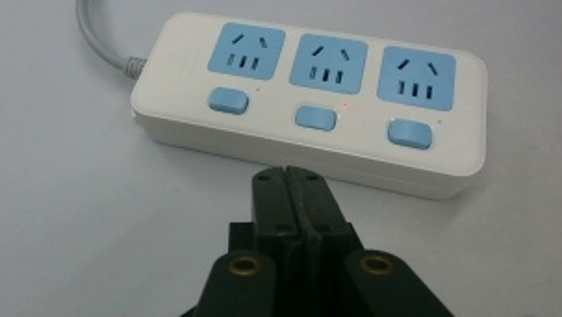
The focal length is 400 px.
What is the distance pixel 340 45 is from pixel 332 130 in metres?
0.050

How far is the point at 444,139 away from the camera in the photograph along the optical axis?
7.13 inches

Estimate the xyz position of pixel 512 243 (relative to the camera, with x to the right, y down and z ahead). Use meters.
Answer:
(0.104, 0.039, 0.188)

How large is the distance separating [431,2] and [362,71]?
0.336 ft

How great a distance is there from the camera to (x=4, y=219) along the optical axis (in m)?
0.192

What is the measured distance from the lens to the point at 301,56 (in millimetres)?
203

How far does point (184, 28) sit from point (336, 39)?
0.081 metres

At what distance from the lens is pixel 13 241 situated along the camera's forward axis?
0.614 feet

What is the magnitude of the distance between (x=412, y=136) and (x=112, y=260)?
0.149 m

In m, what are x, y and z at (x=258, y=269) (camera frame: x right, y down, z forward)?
(-0.004, 0.020, 0.071)

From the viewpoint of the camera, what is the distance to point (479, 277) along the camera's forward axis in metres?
0.180

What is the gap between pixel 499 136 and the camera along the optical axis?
0.215 meters

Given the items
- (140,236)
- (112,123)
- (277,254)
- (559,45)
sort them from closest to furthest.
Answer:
(277,254)
(140,236)
(112,123)
(559,45)

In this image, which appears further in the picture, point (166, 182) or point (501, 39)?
point (501, 39)

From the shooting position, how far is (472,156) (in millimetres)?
178

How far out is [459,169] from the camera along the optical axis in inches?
6.89

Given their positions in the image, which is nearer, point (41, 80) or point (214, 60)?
point (214, 60)

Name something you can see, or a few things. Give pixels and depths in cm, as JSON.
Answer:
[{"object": "power strip", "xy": [314, 99], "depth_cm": 19.1}]
